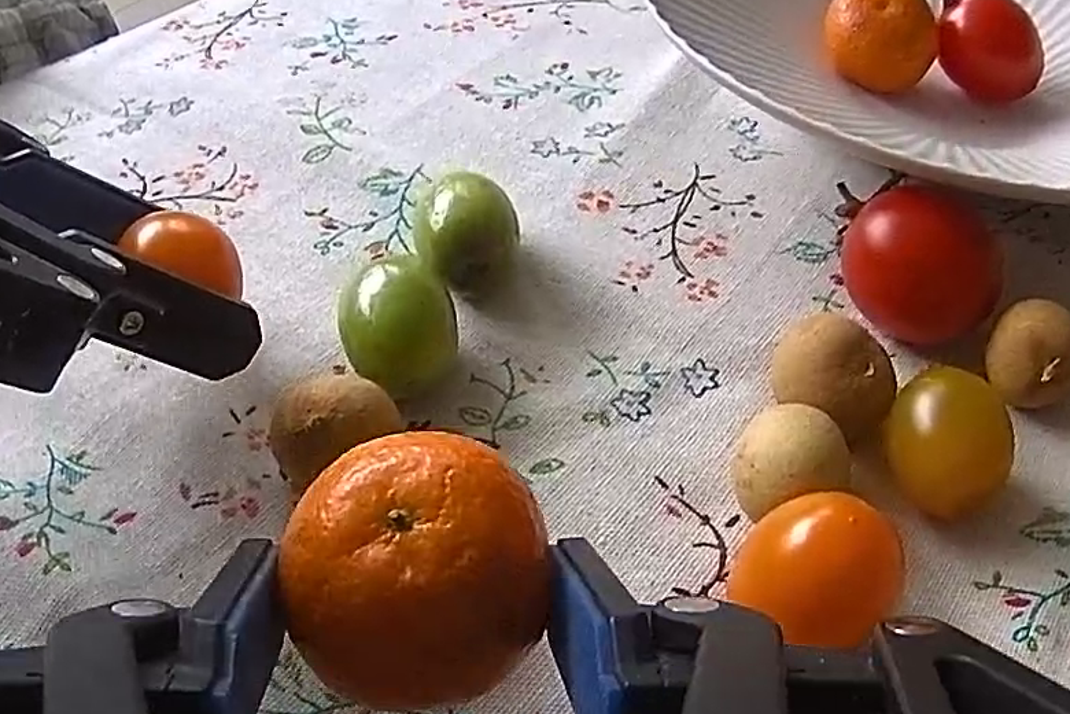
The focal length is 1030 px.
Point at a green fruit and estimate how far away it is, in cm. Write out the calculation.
Position in the image: (394, 312)
Endpoints: (373, 263), (423, 389)
Span in the image = √((423 - 373)² + (389 - 263)²) = 136 px
Physical span ≈ 3.1 cm
Distance = focal length × physical span / span in the image = 1030 × 3.1 / 136 = 23.5 cm
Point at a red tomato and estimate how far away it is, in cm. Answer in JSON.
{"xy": [919, 262], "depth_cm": 21.6}
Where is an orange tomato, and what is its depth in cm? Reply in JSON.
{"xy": [821, 559], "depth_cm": 15.8}
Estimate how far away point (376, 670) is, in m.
0.12
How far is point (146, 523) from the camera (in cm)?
21.5
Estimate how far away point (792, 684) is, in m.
0.09
